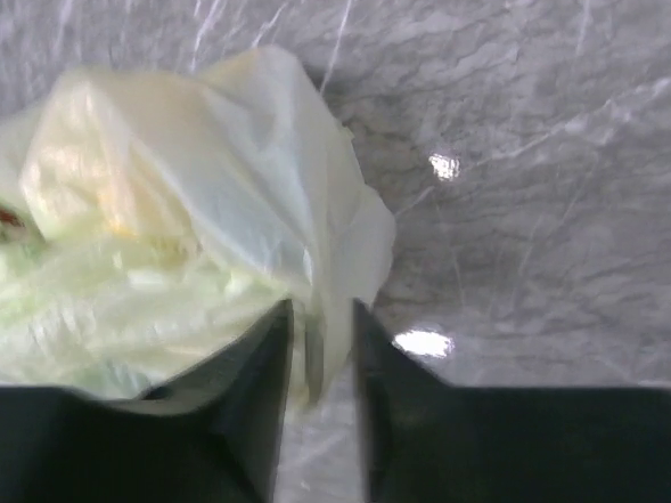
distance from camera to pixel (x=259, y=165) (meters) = 0.172
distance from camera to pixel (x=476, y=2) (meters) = 0.223
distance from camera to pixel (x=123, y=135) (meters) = 0.172
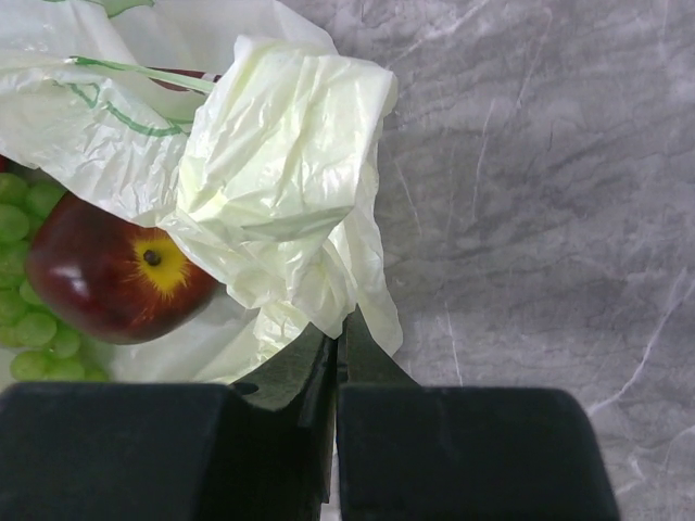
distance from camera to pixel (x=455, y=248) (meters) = 0.186
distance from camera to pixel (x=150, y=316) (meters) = 0.177
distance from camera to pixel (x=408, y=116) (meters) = 0.181
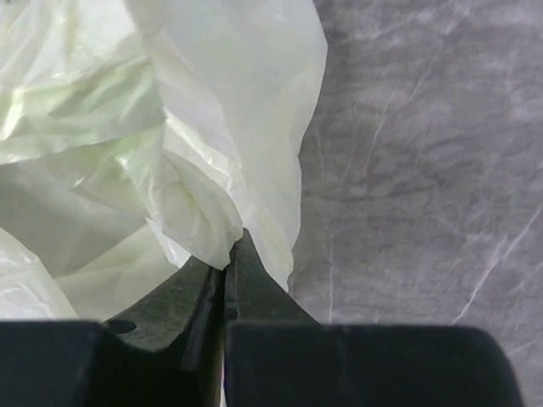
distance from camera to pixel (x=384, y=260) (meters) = 0.275
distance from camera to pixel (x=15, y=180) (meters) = 0.303
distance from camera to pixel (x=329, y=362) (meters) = 0.033
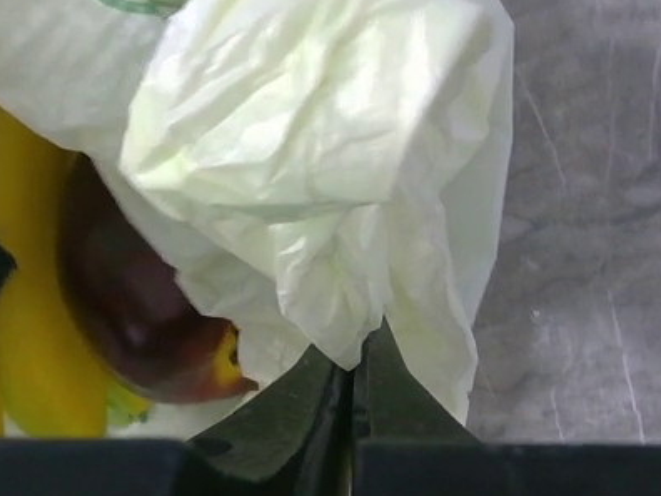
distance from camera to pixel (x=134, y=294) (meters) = 0.187
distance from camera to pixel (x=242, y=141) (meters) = 0.120
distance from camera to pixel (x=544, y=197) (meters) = 0.180
